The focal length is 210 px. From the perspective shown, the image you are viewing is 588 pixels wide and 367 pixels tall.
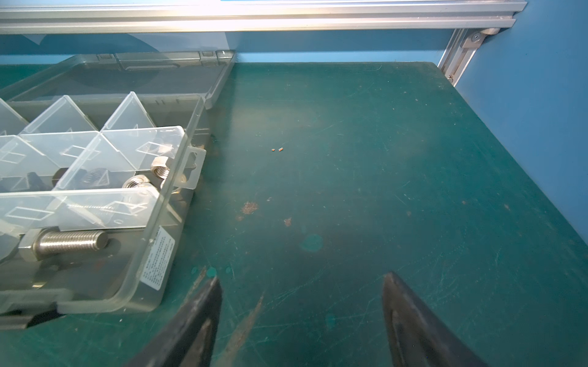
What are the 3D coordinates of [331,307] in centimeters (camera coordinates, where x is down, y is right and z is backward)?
(9.1, 2.9, -15.5)

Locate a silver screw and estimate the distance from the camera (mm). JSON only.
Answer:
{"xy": [69, 243], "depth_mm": 174}

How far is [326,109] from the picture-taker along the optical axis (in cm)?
31.1

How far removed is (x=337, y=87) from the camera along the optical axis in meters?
0.348

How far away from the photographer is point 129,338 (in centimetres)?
14.3

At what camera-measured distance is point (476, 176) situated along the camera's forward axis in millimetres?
232

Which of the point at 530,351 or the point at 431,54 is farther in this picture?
the point at 431,54

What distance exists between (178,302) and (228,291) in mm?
38

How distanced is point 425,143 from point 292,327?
25.2 cm

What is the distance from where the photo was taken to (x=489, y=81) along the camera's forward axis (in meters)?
0.351

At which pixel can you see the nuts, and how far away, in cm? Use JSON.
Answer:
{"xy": [160, 170], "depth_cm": 21.5}

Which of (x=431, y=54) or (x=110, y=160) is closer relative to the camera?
(x=110, y=160)

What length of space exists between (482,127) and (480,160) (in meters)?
0.073

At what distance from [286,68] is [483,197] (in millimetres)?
347

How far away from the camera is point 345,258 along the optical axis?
17.7 cm

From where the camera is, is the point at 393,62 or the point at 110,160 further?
the point at 393,62

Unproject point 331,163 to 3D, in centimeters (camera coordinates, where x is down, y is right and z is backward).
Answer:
(-1.6, 4.6, -24.4)

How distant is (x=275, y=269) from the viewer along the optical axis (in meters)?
0.171

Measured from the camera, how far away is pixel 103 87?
33.5cm
